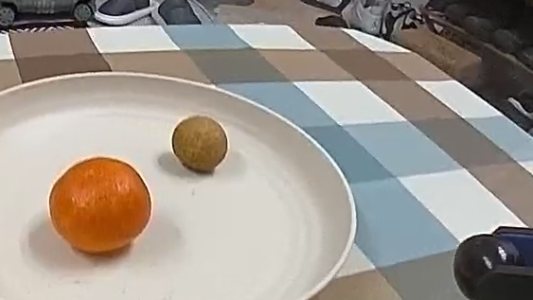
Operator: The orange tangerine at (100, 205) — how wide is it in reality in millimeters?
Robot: 45 mm
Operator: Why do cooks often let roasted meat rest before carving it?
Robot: Resting helps the meat hold on to its juices when it is cut.
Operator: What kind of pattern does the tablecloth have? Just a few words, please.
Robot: Large checks
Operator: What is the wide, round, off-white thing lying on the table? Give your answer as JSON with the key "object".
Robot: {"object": "plate"}
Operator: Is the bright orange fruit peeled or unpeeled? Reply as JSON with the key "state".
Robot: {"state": "unpeeled"}
